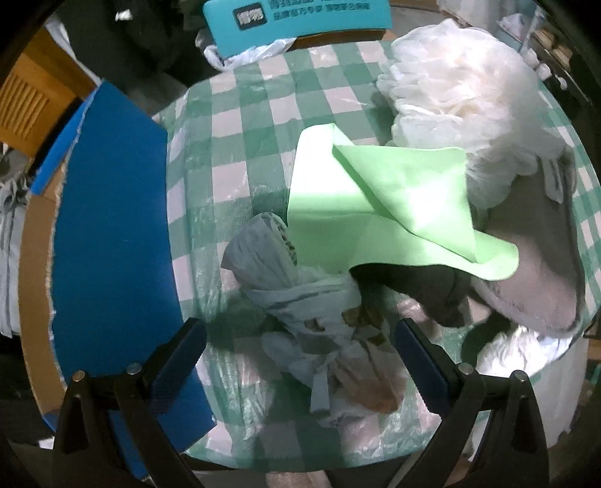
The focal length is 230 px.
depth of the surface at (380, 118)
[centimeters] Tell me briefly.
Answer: About 17.7 cm.
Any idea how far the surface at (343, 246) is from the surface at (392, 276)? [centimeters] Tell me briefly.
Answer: approx 3.9 cm
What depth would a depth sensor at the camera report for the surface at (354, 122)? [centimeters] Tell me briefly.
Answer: Close to 17.9 cm.
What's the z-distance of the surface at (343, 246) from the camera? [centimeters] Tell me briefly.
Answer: 15.4 cm or so.
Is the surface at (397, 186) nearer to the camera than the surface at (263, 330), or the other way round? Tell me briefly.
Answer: The surface at (397, 186), I think.
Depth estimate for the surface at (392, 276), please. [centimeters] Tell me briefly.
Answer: 14.1 cm, roughly.
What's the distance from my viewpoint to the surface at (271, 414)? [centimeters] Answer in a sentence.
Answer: The depth is 13.4 cm.
